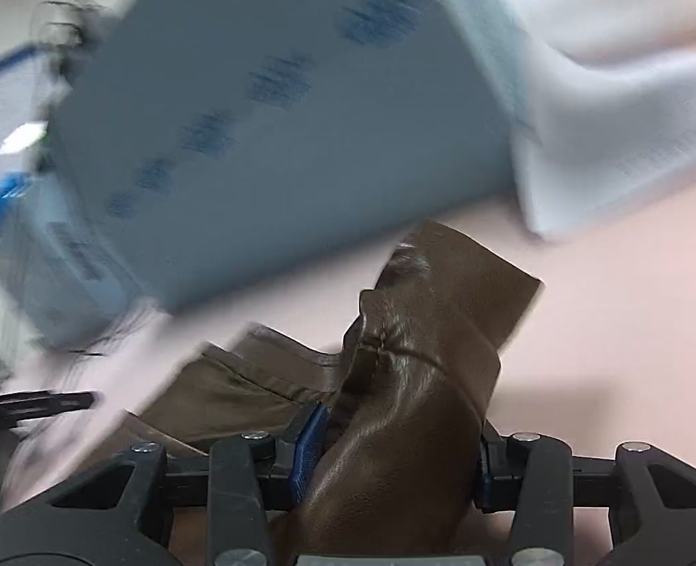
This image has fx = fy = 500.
How much distance lies between point (535, 319) and point (119, 224), point to point? Answer in millimeters. Reply in plain English.
Roughly 479 millimetres in a straight line.
How much distance lies between point (295, 234) and point (283, 454), point to point? Answer in millimeters. Reply in plain English.
Roughly 352 millimetres in a straight line.
How much distance lies between point (89, 148) and point (234, 232), point to point? Answer in millimeters. Reply in plain English.
Roughly 197 millimetres in a straight line.
